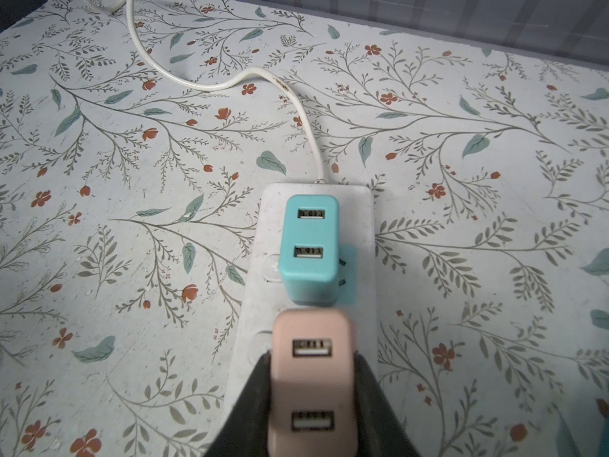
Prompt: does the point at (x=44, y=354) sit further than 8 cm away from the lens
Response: yes

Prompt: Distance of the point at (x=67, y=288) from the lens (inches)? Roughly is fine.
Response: Approximately 8 in.

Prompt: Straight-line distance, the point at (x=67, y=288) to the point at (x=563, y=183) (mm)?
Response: Estimated: 390 mm.

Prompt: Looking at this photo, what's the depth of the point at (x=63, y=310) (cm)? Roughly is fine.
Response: Its depth is about 19 cm.

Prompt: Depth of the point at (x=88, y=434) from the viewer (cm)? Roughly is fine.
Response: Somewhere near 16 cm.

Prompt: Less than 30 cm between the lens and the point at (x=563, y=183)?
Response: yes

